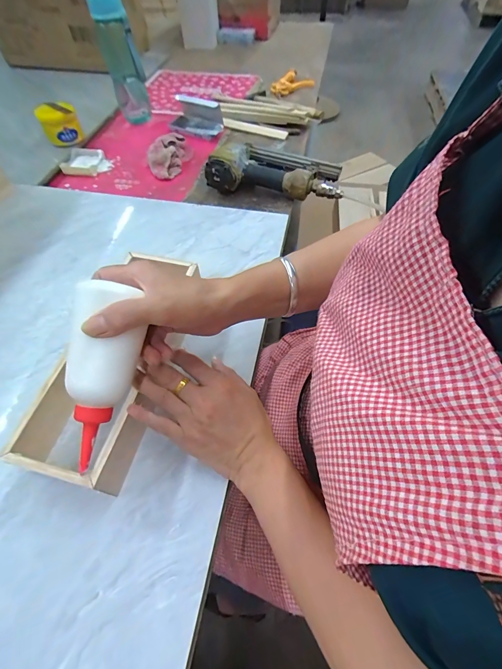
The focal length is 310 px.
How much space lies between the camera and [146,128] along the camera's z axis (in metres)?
0.823

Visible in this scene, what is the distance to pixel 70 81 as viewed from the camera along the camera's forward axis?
3.293 feet

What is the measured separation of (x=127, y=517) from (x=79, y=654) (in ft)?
0.320

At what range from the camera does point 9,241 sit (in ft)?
1.751

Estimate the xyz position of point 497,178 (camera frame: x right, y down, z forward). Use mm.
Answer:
(115, -73, 147)

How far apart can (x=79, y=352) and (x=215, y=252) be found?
312 mm

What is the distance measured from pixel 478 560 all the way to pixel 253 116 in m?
0.913

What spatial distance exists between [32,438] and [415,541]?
0.366 meters

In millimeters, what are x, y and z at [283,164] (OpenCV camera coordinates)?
(65, -346, 636)

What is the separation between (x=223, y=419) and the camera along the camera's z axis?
0.305 m

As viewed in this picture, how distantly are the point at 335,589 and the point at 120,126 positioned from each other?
995 mm

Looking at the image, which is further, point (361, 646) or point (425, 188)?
point (361, 646)

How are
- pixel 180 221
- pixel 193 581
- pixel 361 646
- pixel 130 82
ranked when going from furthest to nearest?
pixel 130 82 → pixel 180 221 → pixel 193 581 → pixel 361 646

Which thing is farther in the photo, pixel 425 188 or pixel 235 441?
pixel 235 441

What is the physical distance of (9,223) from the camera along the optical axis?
0.569 m

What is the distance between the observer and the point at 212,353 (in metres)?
0.406

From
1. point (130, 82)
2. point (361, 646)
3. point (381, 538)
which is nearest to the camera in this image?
point (381, 538)

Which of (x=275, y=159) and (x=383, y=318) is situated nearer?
(x=383, y=318)

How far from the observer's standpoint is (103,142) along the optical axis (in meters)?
0.744

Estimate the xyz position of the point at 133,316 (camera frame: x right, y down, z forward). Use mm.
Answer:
(-90, -14, 240)

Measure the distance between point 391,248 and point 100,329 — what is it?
0.684 ft

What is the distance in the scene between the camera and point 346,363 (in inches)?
7.91

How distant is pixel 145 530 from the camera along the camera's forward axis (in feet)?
0.986
